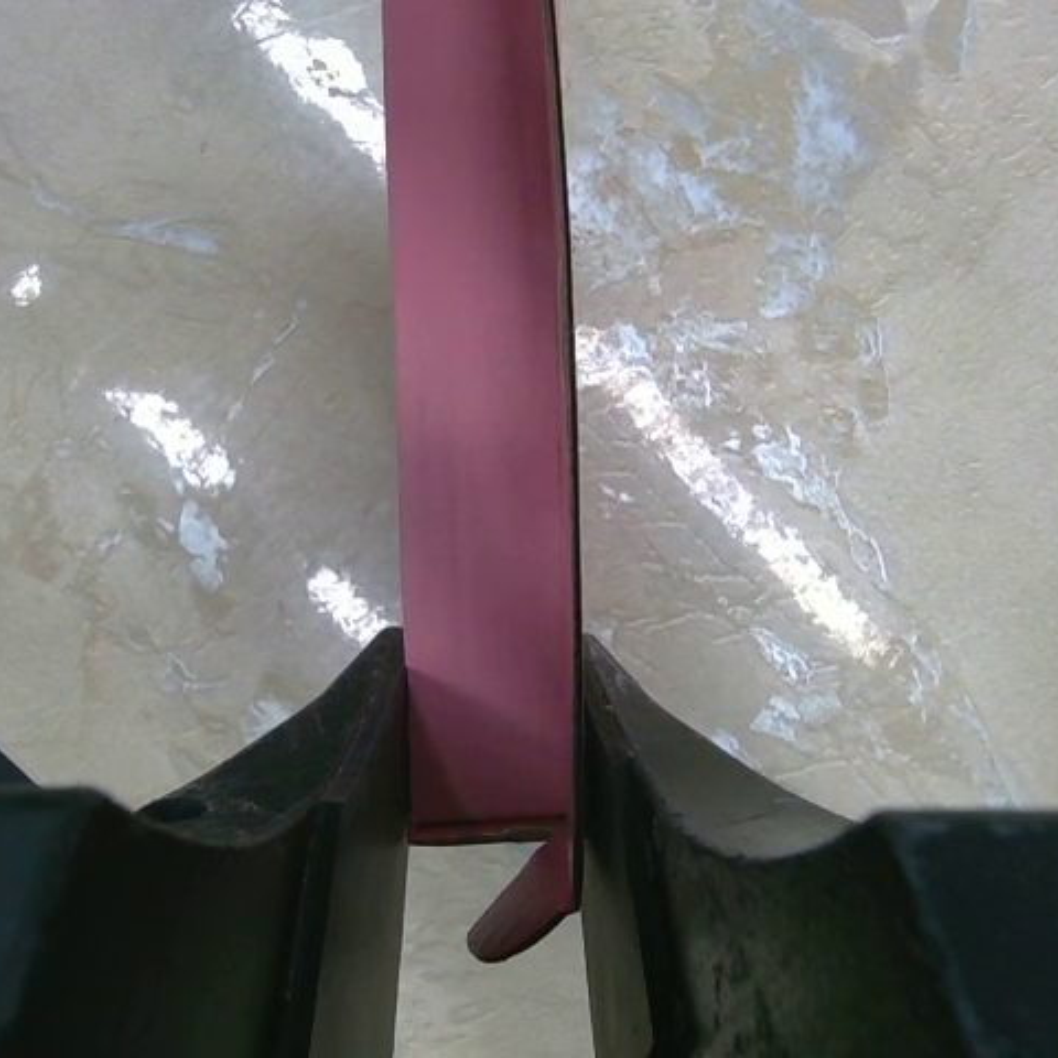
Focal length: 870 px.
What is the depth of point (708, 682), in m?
0.206
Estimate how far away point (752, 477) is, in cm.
20.2
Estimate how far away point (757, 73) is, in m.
0.194
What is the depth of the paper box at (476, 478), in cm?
12.4
